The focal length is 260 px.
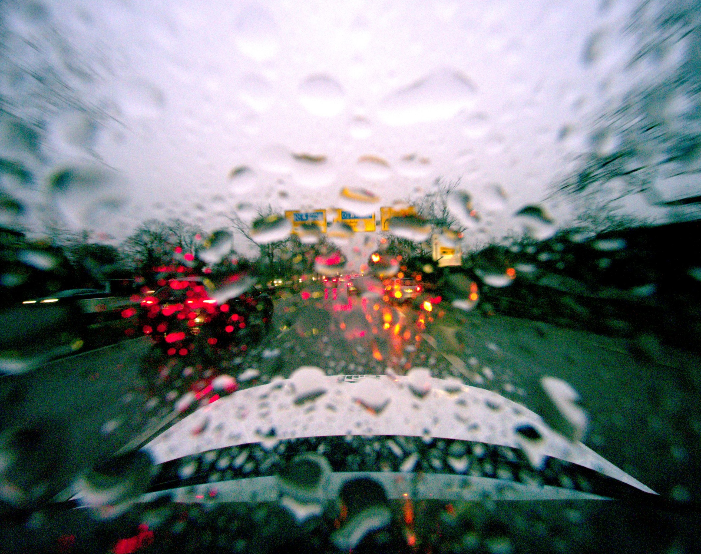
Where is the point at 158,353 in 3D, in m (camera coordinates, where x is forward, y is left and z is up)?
(4.86, 3.65, -1.42)

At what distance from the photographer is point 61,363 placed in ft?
17.0

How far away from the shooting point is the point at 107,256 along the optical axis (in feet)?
124

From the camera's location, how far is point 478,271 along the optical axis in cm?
2108

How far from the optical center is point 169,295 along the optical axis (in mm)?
5192

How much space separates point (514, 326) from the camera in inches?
309

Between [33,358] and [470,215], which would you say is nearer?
[33,358]

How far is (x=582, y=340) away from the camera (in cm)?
612

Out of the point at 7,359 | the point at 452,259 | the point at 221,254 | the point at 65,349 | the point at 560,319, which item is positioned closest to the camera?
the point at 7,359

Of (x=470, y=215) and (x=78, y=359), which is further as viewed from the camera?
(x=470, y=215)

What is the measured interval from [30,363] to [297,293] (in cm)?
1684

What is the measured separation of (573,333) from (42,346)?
12625 millimetres

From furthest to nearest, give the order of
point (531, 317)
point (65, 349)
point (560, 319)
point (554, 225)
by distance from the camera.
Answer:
point (554, 225) > point (531, 317) > point (560, 319) > point (65, 349)

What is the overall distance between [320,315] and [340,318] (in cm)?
171

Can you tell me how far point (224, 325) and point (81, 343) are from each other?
129 inches

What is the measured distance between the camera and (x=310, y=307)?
71.0 ft

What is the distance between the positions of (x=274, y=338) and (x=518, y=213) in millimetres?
20088

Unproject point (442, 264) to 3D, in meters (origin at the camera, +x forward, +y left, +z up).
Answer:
(21.58, -7.19, 0.87)

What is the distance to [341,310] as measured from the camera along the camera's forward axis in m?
21.7

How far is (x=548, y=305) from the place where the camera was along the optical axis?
9.41m

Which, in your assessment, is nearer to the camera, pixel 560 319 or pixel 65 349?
pixel 65 349

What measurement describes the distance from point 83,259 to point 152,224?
2413 cm

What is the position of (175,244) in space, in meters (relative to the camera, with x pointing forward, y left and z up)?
(44.12, 30.29, 5.20)
